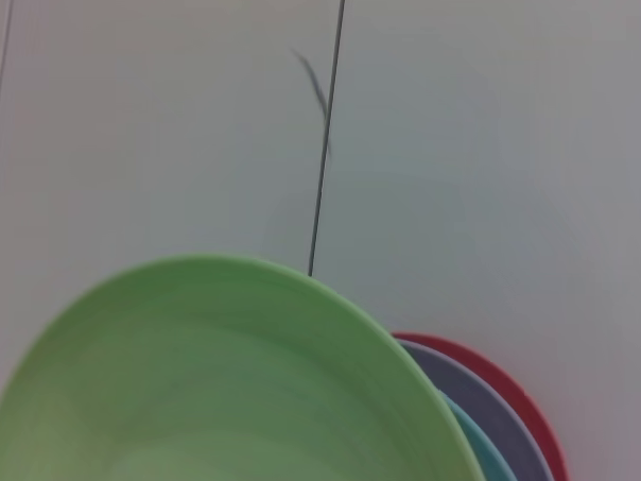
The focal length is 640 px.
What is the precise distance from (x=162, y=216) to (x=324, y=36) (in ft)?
0.69

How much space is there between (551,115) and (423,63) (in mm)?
102

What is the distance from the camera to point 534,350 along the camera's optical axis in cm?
43.1

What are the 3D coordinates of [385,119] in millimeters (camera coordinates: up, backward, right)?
(93, -491, 50)

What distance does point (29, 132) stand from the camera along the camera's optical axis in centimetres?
65.7

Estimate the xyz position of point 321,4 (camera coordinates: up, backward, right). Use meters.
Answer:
(0.190, -0.524, 0.000)

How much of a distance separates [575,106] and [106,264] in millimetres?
421

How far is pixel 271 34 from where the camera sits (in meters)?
0.54

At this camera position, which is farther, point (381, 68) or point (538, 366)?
point (381, 68)

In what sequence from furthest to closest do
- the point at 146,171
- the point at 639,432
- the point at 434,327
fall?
the point at 146,171, the point at 434,327, the point at 639,432

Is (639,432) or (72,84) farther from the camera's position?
(72,84)

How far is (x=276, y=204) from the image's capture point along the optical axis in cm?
52.7

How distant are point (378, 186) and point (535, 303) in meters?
0.14

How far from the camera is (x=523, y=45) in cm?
45.2

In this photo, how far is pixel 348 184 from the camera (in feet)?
1.64

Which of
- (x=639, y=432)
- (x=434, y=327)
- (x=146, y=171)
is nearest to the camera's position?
(x=639, y=432)

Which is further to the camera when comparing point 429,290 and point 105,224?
point 105,224

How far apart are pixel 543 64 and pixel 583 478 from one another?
27.6cm

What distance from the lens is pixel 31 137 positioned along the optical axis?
2.149ft

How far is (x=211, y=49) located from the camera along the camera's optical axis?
0.57 metres

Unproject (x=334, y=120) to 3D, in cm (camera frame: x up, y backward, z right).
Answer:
(9.5, -51.0, 1.1)

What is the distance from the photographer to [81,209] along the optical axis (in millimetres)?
620

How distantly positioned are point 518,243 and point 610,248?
0.188 ft
